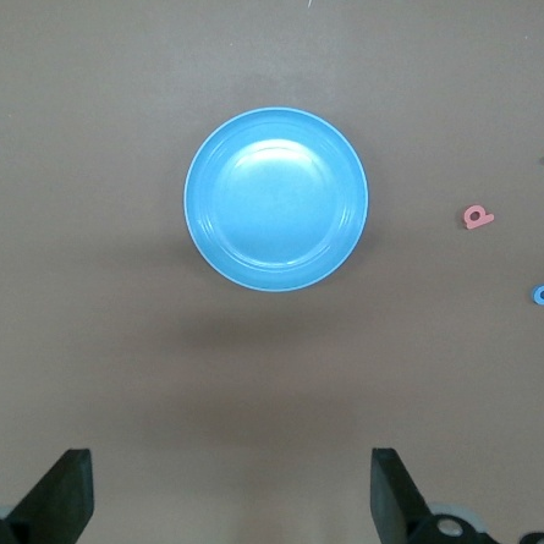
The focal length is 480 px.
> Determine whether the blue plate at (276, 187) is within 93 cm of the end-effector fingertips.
yes
